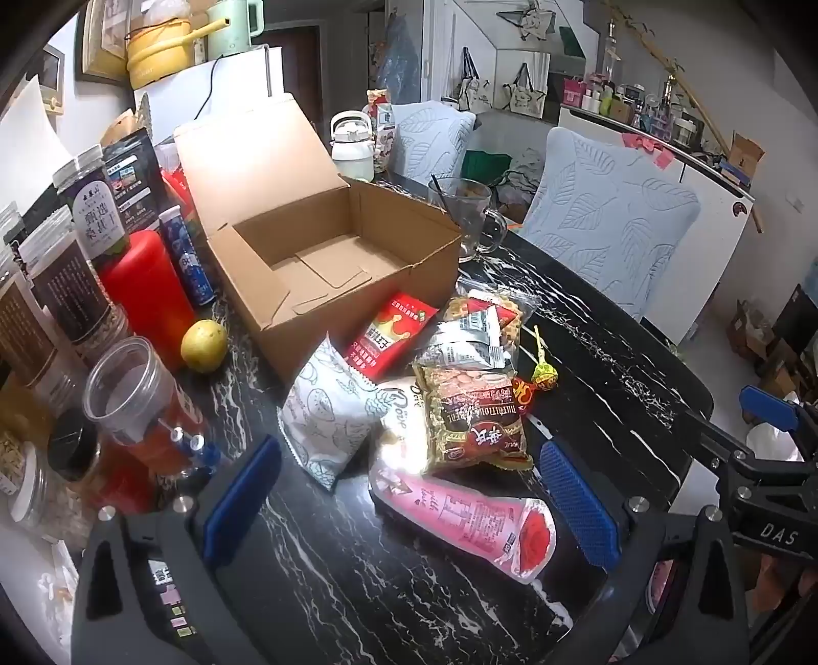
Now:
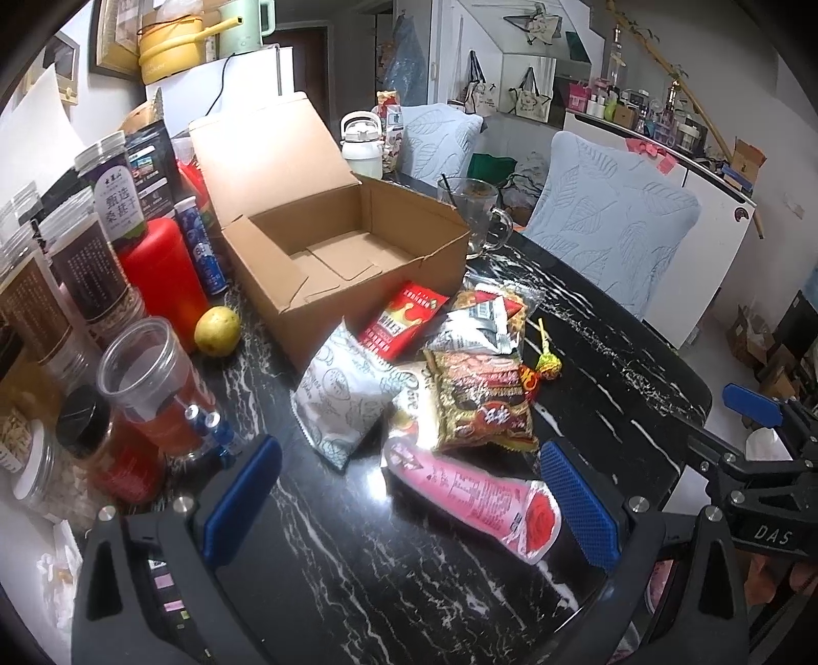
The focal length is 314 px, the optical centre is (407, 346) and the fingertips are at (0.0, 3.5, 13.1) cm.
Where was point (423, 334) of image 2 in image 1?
[412, 347]
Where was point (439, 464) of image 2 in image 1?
[429, 486]
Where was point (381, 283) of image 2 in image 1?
[369, 293]
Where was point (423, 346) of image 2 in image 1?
[412, 360]
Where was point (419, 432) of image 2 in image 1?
[407, 453]
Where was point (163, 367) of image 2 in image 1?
[147, 388]
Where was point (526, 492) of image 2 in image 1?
[520, 511]
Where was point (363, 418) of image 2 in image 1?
[350, 439]
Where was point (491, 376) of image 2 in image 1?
[483, 394]
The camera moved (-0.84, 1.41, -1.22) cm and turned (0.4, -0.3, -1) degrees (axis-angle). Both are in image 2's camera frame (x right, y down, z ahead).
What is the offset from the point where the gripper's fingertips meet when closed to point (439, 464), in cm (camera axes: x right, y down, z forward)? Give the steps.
In image 1: (429, 486)
Lens distortion: too large to triangulate
Depth by eye ≈ 20.4 cm
Right of the camera ≈ 2.2 cm
Down from the camera ≈ 8.1 cm
Offset = (right, down, depth) − fingertips = (2.2, 8.1, 20.4) − (0.0, 3.5, 13.1) = (2.2, 4.6, 7.3) cm
Is that point where the fingertips would close? no
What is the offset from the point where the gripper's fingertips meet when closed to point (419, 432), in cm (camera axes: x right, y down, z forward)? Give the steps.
In image 1: (407, 453)
Lens distortion: too large to triangulate
Depth by eye ≈ 22.5 cm
Right of the camera ≈ 0.9 cm
Down from the camera ≈ 6.4 cm
Offset = (right, down, depth) − fingertips = (0.9, 6.4, 22.5) − (0.0, 3.5, 13.1) = (0.9, 2.9, 9.4) cm
Is that point where the fingertips would close? no
